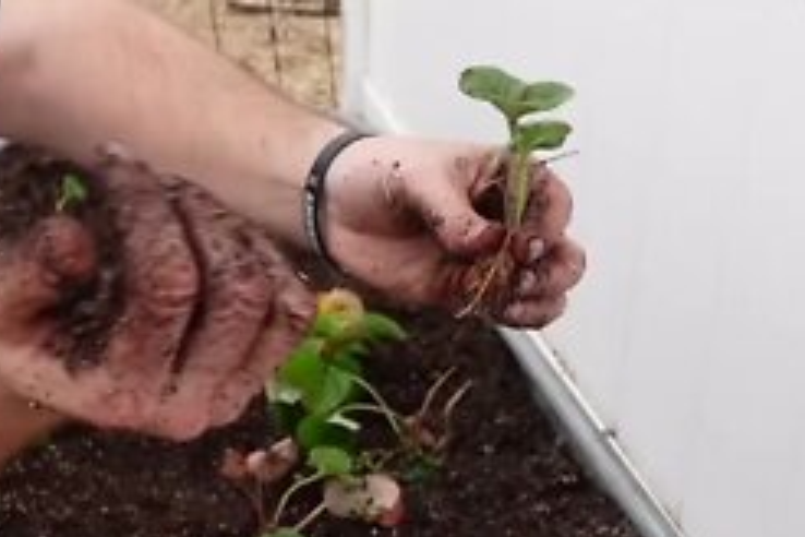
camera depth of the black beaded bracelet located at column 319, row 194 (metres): 1.58
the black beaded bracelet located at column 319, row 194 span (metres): 0.07
